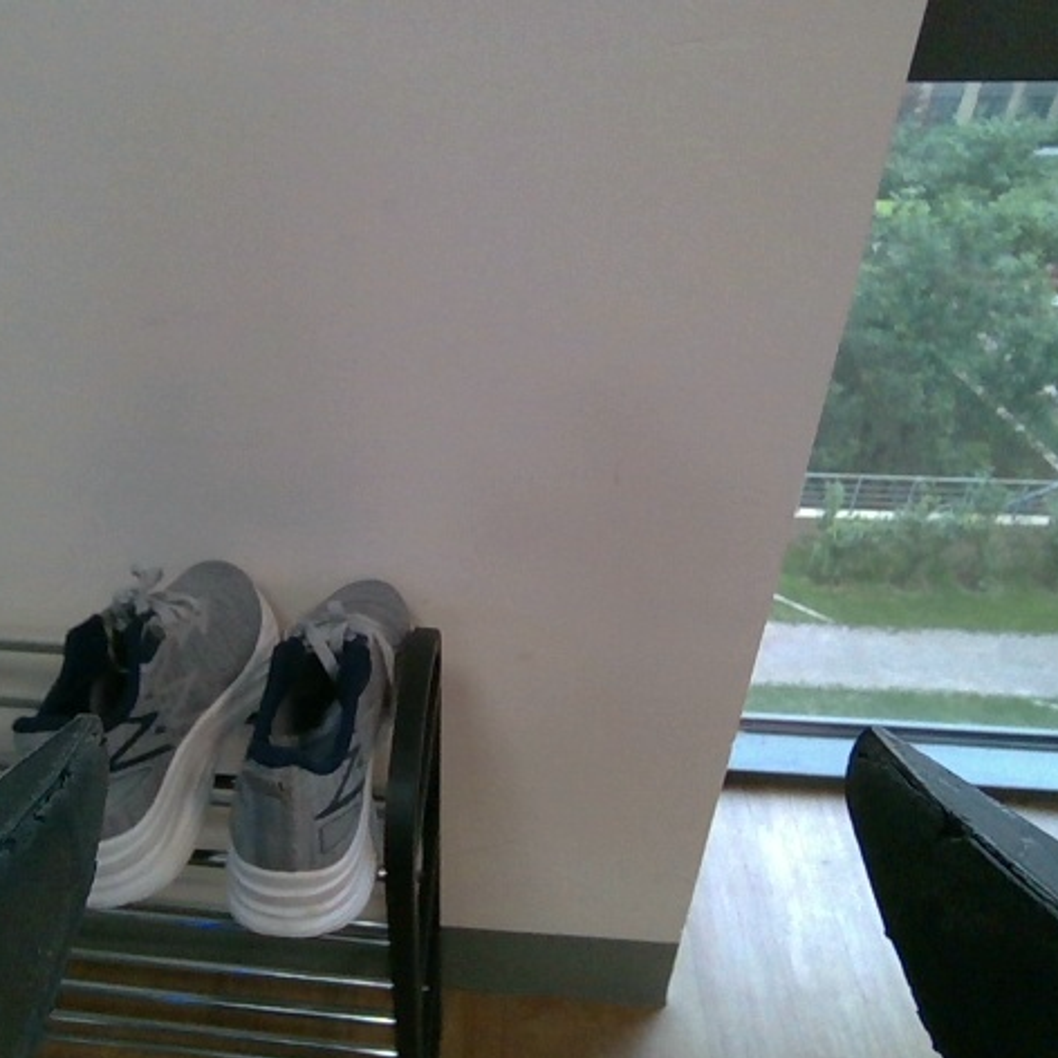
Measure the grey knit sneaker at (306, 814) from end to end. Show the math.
True size ≈ 22.2 cm
Opposite edges: (290, 936), (338, 590)
Apparent size = √((338 - 290)² + (936 - 590)²) = 349 px
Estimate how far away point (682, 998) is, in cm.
92.6
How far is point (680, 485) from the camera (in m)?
0.583
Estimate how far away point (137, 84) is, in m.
0.494
